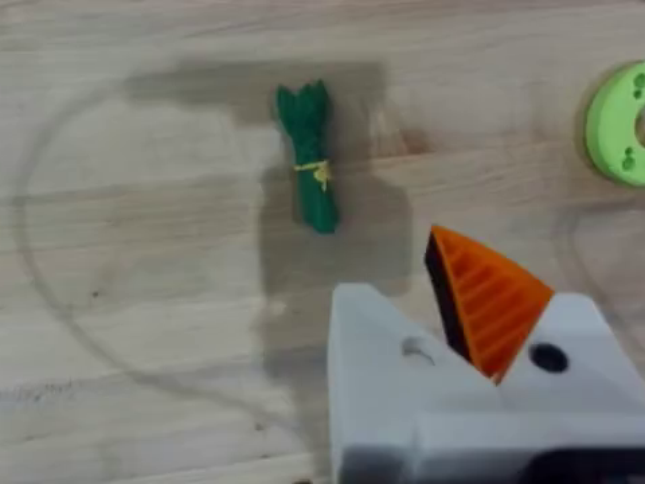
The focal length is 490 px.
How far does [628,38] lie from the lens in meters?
0.37

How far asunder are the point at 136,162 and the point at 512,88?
0.27 metres

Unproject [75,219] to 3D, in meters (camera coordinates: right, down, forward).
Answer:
(-0.168, -0.015, 0.329)

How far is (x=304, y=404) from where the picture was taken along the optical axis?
0.38m

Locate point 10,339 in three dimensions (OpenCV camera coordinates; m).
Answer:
(-0.220, 0.069, 0.338)

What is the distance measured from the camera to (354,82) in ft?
1.10

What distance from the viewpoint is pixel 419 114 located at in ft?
1.15

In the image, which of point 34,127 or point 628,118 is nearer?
point 34,127

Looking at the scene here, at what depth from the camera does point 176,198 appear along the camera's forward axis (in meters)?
0.34

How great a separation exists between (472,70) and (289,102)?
5.49 inches

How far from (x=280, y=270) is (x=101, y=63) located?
0.591ft

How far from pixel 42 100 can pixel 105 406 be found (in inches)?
8.61

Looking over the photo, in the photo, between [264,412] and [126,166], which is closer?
[126,166]

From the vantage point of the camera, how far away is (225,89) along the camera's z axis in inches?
12.71

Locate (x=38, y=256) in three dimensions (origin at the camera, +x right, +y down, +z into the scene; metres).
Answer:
(-0.195, 0.010, 0.330)

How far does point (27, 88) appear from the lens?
1.009 ft

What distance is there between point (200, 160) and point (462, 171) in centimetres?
19.0

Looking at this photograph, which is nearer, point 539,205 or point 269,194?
point 269,194

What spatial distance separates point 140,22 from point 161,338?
0.701 ft

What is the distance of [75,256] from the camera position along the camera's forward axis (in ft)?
1.09

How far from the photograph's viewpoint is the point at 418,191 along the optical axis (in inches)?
14.23
